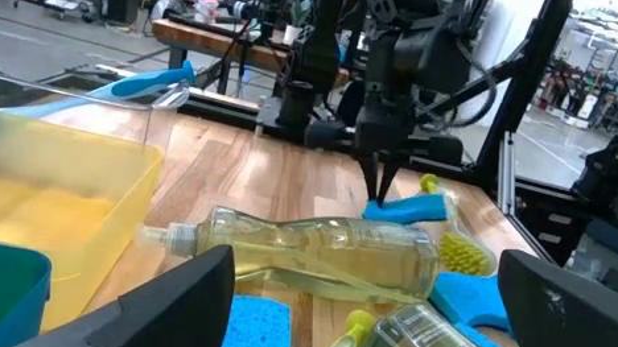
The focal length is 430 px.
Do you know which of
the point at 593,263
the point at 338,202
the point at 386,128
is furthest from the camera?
the point at 593,263

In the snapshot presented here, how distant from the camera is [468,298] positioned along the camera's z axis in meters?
0.408

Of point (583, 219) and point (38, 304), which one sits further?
point (583, 219)

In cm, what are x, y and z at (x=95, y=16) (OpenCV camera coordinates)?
(-207.8, -153.3, 439.1)

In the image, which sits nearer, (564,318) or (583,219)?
(564,318)

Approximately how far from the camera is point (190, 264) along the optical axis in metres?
0.092

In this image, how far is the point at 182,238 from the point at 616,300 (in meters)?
0.327

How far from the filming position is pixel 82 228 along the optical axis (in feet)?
1.335

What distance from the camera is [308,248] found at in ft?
1.241

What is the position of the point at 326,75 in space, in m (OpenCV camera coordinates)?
(0.031, -0.161, 0.718)

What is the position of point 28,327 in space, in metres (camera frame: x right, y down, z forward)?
(-0.152, 0.084, 0.236)

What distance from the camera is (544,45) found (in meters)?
0.730

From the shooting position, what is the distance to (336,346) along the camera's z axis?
0.311 m

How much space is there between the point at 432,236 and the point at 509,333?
0.192 m

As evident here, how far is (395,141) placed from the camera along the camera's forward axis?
18.42 inches

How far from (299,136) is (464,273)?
0.412 metres

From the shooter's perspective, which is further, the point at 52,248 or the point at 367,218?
the point at 367,218

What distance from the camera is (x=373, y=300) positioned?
1.282ft

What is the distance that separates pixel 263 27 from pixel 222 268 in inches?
73.64

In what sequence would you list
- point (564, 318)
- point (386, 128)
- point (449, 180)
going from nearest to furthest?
point (564, 318) → point (386, 128) → point (449, 180)

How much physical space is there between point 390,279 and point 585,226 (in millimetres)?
680

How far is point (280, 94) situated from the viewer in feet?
2.793

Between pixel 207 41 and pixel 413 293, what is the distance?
165.4cm
